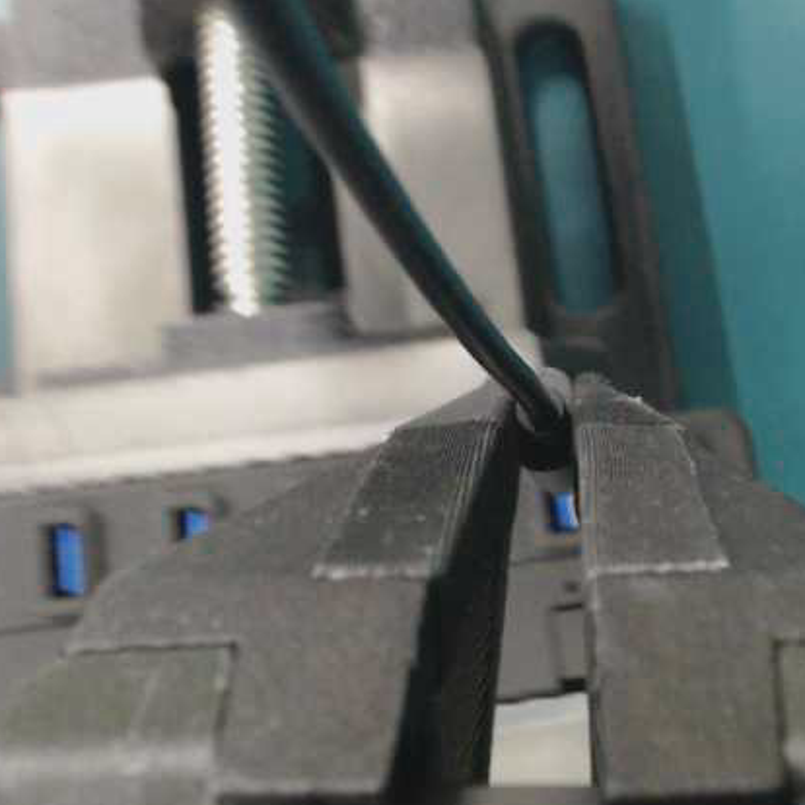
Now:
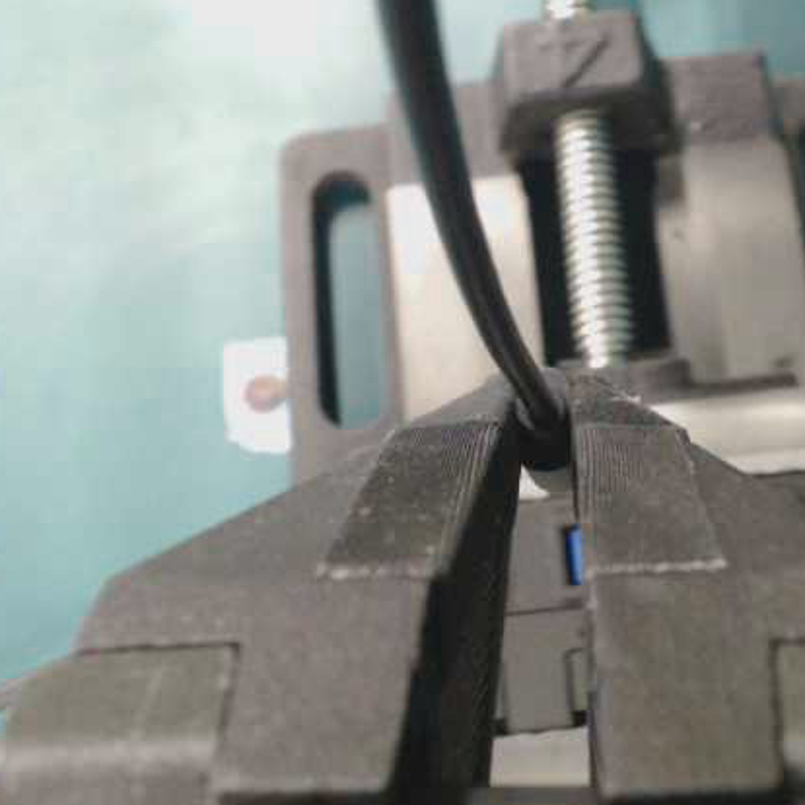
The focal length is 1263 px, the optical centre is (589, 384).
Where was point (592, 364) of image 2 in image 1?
[235, 310]
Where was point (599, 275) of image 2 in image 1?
[249, 203]
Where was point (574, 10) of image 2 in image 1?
out of view
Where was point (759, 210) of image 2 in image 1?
[453, 127]
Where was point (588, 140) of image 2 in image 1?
[240, 40]
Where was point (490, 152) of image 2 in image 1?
[132, 52]
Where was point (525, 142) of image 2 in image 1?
[174, 43]
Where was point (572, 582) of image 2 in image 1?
hidden
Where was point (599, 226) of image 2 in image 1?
[251, 144]
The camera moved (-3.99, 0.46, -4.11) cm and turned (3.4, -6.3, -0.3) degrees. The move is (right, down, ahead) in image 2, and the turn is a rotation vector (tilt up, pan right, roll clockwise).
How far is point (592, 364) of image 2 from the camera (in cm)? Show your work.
Same point in image 1: (235, 310)
Lens distortion: small
Corrected for the turn = (235, 310) rotated by (-3.4, 6.3, 0.3) degrees = (382, 385)
Parallax in x = 382 - 592 = -210 px
Pixels from centre = 382 - 589 = -207 px
Depth = (focal length × move right - pixels from centre × move ahead) / parallax = (1263 × (-3.99) - (-207) × (-4.11)) / (-210) = (-5039.37 - 850.77) / (-210) = -5890.14 / (-210) = 28.0 cm
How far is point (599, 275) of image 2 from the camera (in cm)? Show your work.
Same point in image 1: (249, 203)
Lens distortion: small
Corrected for the turn = (249, 203) rotated by (-3.4, 6.3, 0.3) degrees = (397, 281)
Parallax in x = 397 - 599 = -202 px
Pixels from centre = 397 - 589 = -192 px
Depth = (focal length × move right - pixels from centre × move ahead) / parallax = (1263 × (-3.99) - (-192) × (-4.11)) / (-202) = (-5039.37 - 789.12) / (-202) = -5828.49 / (-202) = 28.9 cm
